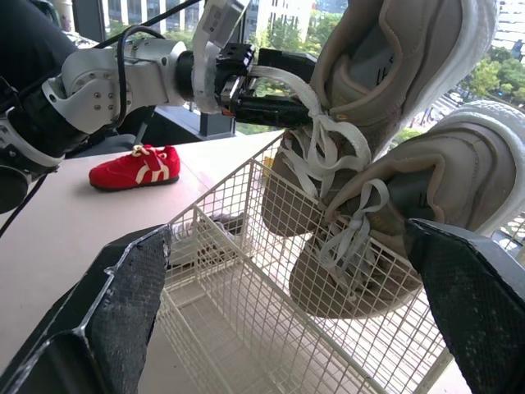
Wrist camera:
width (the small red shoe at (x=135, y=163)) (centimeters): 6.6
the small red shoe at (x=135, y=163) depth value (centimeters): 58.5
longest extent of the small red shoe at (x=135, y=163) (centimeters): 16.2
